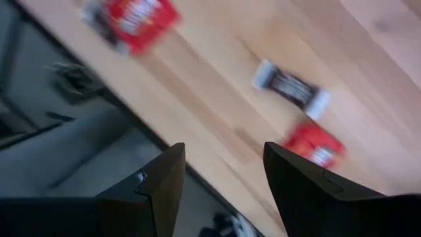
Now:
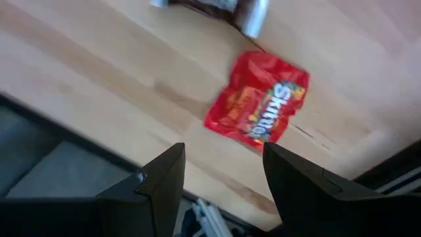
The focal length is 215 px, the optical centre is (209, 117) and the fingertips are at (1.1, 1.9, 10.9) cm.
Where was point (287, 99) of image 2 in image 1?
[325, 158]
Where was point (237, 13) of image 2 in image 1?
[307, 104]
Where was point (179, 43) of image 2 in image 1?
[263, 110]
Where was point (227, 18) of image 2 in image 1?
[300, 105]
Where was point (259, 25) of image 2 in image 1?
[319, 113]
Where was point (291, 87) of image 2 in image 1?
[330, 151]
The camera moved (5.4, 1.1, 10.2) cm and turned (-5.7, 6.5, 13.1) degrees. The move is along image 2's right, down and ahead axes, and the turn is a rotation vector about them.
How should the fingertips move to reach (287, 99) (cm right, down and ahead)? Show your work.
Match in image 1: (325, 158)
Lens distortion: small, but there's too little parallax to triangulate reliably
Depth by eye ≈ 17.6 cm
Right of the camera = (x − centre x) × depth ÷ focal length = (287 − 209) × 17.6 ÷ 215 = 6.4 cm
Down from the camera = (y − centre y) × depth ÷ focal length = (99 − 117) × 17.6 ÷ 215 = -1.5 cm
From the fingertips = (right, down, depth) − fingertips = (6.4, -1.5, 17.6) − (1.1, 1.9, 10.9) = (5.3, -3.4, 6.7) cm
Is that point where the fingertips would close? no
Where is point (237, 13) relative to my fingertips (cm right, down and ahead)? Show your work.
Match in image 1: (307, 104)
Lens distortion: small
With the camera's turn undone = (307, 104) rotated by (5.7, -6.5, -13.1) degrees = (273, 65)
Shift in y = 65 − 13 = 52 px
Pixels from centre = 65 − 117 = -52 px
Depth = (focal length × move down − pixels from centre × move ahead) ÷ shift = (215 × 1.1 − (-52) × 10.2) ÷ 52 = (236.5 − (-530.4)) ÷ 52 = 766.9 ÷ 52 = 14.7 cm
Right of the camera = (x − centre x) × depth ÷ focal length = (237 − 209) × 14.7 ÷ 215 = 1.9 cm
Down from the camera = (y − centre y) × depth ÷ focal length = (13 − 117) × 14.7 ÷ 215 = -7.1 cm
From the fingertips = (right, down, depth) − fingertips = (1.9, -7.1, 14.7) − (1.1, 1.9, 10.9) = (0.8, -9.0, 3.8) cm
Is that point where the fingertips would close? no
